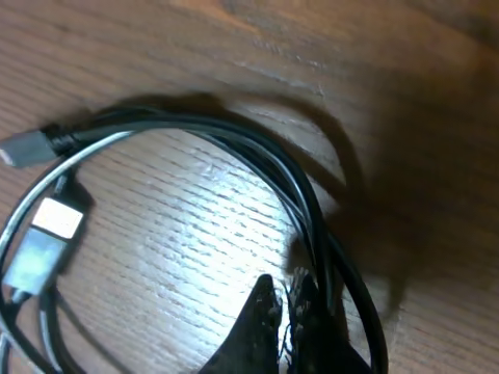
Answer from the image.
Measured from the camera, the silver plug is 10.9cm away.
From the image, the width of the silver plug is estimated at 1.1cm.
